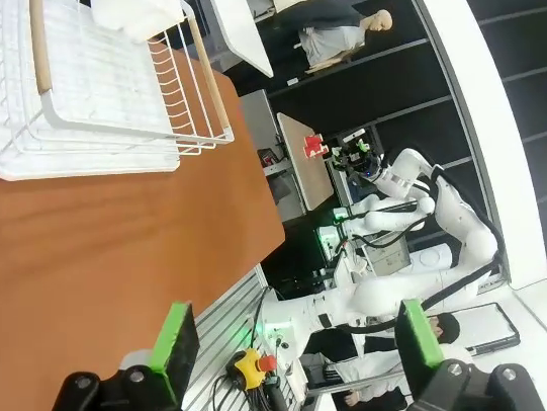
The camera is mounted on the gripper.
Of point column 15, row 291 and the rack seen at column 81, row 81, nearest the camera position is point column 15, row 291.
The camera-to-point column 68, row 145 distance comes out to 446 mm.
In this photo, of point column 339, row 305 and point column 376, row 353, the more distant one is point column 376, row 353.
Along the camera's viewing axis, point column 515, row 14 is 3982 mm out.
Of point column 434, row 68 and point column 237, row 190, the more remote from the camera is point column 434, row 68.
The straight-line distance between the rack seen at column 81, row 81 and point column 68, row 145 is 125 mm.
